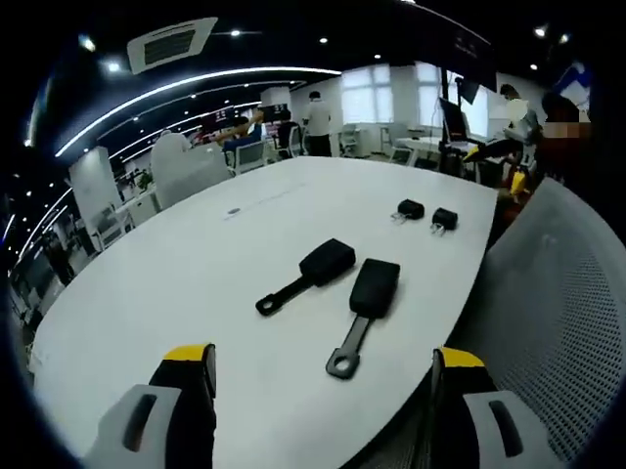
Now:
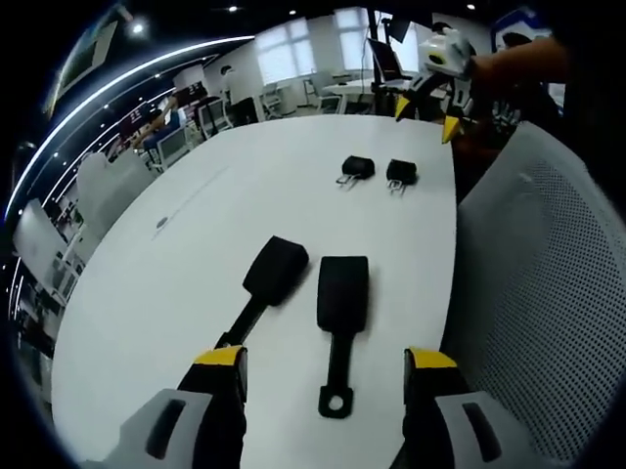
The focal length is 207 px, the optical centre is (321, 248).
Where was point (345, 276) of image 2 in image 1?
[379, 274]
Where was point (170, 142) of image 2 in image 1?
[249, 151]
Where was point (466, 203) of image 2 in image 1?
[492, 250]
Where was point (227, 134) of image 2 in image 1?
[306, 159]
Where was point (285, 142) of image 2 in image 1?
[355, 178]
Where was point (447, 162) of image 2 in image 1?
[487, 219]
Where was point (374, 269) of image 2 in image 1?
[404, 278]
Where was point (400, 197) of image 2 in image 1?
[439, 237]
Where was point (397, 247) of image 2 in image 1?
[426, 269]
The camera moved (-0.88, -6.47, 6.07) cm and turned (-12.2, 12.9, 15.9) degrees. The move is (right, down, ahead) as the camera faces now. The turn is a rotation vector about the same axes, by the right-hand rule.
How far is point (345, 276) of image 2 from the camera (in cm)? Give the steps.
Match in image 1: (379, 274)
Lens distortion: small
With the camera's turn undone = (379, 274) rotated by (12.2, -12.9, -15.9) degrees = (330, 220)
Parallax in y = 220 - 276 = -56 px
Pixels from centre = 220 - 248 = -28 px
Depth = (focal length · move down - pixels from centre · move ahead) / parallax = (207 · (-6.47) - (-28) · 6.07) / (-56) = (-1339.29 - (-169.96)) / (-56) = -1169.33 / (-56) = 20.9 cm
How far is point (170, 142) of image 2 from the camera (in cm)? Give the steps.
Match in image 1: (249, 151)
Lens distortion: too large to triangulate
Depth by eye ≈ 138.1 cm
